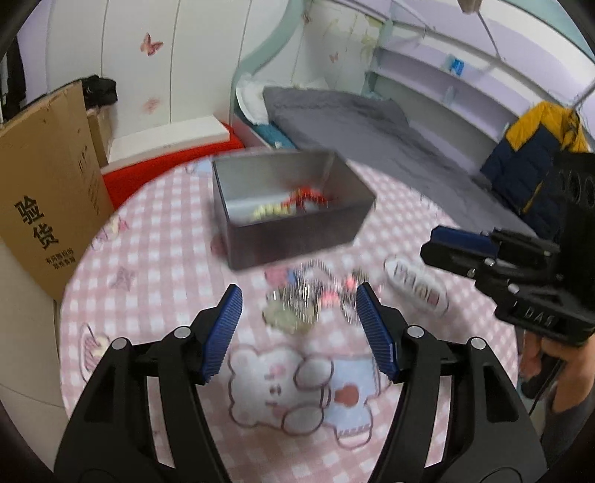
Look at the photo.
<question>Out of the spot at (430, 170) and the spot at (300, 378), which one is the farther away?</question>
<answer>The spot at (430, 170).</answer>
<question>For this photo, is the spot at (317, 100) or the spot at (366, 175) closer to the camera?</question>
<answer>The spot at (366, 175).</answer>
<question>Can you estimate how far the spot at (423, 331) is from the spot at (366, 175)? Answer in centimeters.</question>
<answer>Approx. 33.9 centimetres.</answer>
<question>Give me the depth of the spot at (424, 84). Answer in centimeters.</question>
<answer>Approx. 124.1 centimetres.</answer>
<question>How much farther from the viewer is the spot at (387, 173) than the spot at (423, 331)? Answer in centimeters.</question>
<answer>Approx. 77.0 centimetres.</answer>
